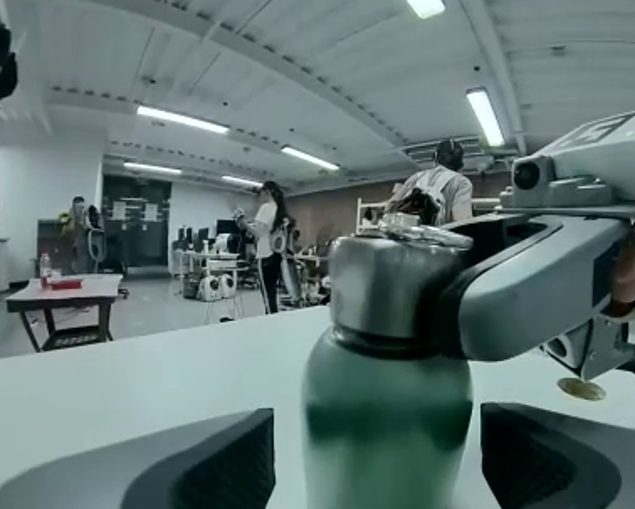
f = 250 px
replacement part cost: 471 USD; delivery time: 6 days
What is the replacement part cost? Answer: 471 USD
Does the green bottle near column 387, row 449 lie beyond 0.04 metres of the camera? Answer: yes
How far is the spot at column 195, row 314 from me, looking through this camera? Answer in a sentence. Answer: The camera is 3.25 metres from the spot at column 195, row 314.
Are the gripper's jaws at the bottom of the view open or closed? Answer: Open
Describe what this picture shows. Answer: A gripper camera looks across a white table at a green bottle with a metal top, with another robotic-looking arm or gripper beside it and people standing in a large workroom behind.
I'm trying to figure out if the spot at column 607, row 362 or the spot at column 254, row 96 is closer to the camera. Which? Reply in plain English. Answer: The spot at column 607, row 362, by the look of it.
